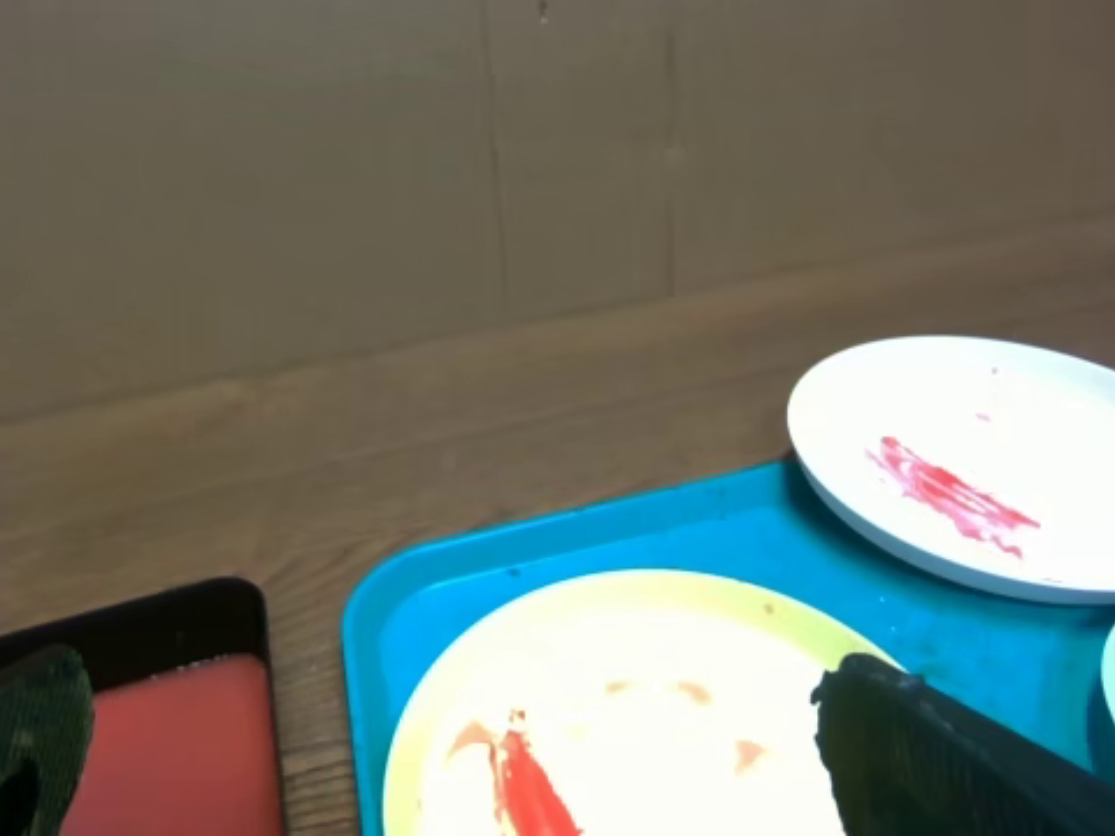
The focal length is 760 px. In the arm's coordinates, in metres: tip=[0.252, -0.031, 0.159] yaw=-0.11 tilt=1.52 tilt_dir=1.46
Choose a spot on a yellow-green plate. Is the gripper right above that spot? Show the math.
Yellow-green plate: at (642, 700)
Going straight down, the gripper lands: below the image
Error right in the image ≈ 0.054 m
Error up in the image ≈ 0.134 m
Image right, in the arm's axes = (cos(yaw), sin(yaw)) = (cos(-0.11), sin(-0.11)) = (0.994, -0.110)
Image up, in the arm's axes = (-sin(yaw), cos(yaw)) = (0.110, 0.994)
Move = error right × image right + error up × image up = 0.054 × (0.994, -0.110) + 0.134 × (0.110, 0.994) = (0.068, 0.127) m
Target = tip + move = (0.252, -0.031) + (0.068, 0.127) = (0.320, 0.096) m
Length of the move = √(0.068² + 0.127²) = 0.144 m
Lined up (within 0.02 m)? 0.144 ≥ 0.02, so no
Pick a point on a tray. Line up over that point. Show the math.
Tray: at (412, 609)
Going straight down, the gripper lands: below the image
Error right in the image ≈ -0.040 m
Error up in the image ≈ 0.197 m
Image right, in the arm's axes = (cos(yaw), sin(yaw)) = (cos(-0.11), sin(-0.11)) = (0.994, -0.110)
Image up, in the arm's axes = (-sin(yaw), cos(yaw)) = (0.110, 0.994)
Move = error right × image right + error up × image up = -0.040 × (0.994, -0.110) + 0.197 × (0.110, 0.994) = (-0.018, 0.200) m
Target = tip + move = (0.252, -0.031) + (-0.018, 0.200) = (0.234, 0.169) m
Length of the move = √((-0.018)² + 0.200²) = 0.201 m
Lined up before moving (within 0.02 m)? 0.201 ≥ 0.02, so no
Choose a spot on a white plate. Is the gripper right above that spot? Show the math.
White plate: at (1013, 460)
Going straight down, the gripper lands: below the image
Error right in the image ≈ 0.260 m
Error up in the image ≈ 0.247 m
Image right, in the arm's axes = (cos(yaw), sin(yaw)) = (cos(-0.11), sin(-0.11)) = (0.994, -0.110)
Image up, in the arm's axes = (-sin(yaw), cos(yaw)) = (0.110, 0.994)
Move = error right × image right + error up × image up = 0.260 × (0.994, -0.110) + 0.247 × (0.110, 0.994) = (0.286, 0.217) m
Target = tip + move = (0.252, -0.031) + (0.286, 0.217) = (0.538, 0.186) m
Length of the move = √(0.286² + 0.217²) = 0.359 m
Lined up (within 0.02 m)? 0.359 ≥ 0.02, so no
